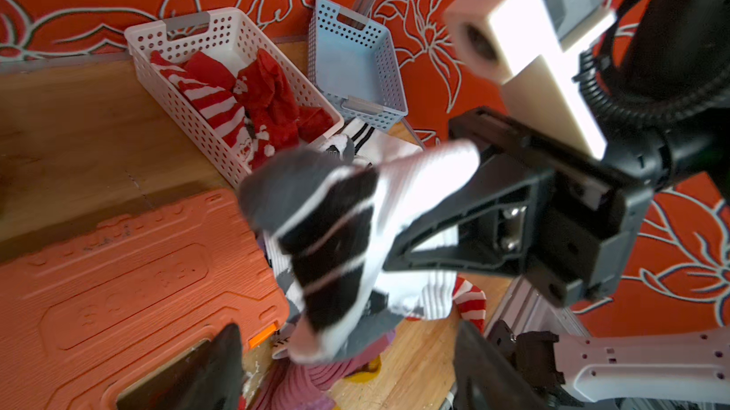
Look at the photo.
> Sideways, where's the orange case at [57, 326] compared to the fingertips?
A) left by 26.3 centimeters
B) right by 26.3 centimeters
A
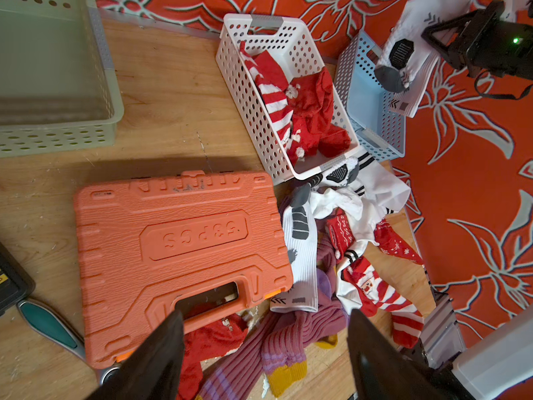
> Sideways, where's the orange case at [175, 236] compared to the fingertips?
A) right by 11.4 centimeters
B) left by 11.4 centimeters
B
